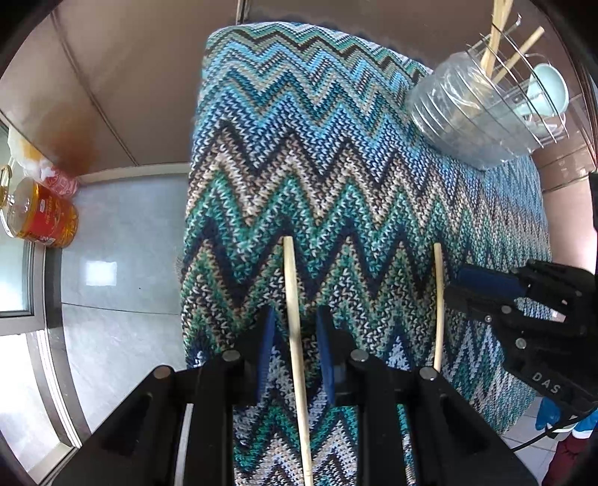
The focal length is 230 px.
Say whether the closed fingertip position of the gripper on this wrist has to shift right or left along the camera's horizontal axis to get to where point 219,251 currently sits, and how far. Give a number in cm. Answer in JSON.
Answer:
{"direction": "left", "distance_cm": 3.8}

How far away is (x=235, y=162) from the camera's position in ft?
0.385

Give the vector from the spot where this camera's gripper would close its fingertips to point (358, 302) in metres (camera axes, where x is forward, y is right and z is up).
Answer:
(0.003, 0.038, 0.004)

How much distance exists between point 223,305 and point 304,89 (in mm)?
160

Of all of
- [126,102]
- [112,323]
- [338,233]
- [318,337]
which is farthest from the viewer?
[112,323]

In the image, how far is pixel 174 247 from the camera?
542mm

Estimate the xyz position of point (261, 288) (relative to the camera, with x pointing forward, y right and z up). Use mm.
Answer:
(118, -18, -19)

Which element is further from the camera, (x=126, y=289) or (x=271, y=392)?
(x=126, y=289)

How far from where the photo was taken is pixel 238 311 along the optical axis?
11.3cm

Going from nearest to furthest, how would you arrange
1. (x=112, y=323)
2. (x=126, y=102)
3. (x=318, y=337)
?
(x=318, y=337) → (x=126, y=102) → (x=112, y=323)

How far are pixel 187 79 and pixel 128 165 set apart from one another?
345 millimetres

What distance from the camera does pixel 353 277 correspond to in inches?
5.28

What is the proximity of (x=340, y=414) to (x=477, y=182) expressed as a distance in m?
0.257

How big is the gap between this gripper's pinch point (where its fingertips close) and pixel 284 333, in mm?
16

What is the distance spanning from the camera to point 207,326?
0.107 meters

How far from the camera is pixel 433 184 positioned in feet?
0.534

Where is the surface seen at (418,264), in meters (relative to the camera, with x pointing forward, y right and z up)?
(0.148, 0.088, -0.009)

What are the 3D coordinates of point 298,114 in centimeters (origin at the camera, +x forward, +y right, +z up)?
(13.6, 0.2, 9.3)

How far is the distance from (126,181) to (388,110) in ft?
2.261

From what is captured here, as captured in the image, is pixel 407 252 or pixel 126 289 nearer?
pixel 407 252

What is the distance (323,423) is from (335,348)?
0.081 metres

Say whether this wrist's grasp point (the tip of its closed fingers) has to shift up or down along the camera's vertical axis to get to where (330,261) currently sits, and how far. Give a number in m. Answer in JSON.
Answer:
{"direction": "up", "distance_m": 0.029}

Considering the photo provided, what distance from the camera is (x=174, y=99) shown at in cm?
27.6

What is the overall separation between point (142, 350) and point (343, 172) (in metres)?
0.650

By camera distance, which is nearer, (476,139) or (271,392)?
(271,392)

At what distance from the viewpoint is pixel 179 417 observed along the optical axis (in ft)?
0.191

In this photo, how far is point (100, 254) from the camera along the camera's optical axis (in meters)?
0.483
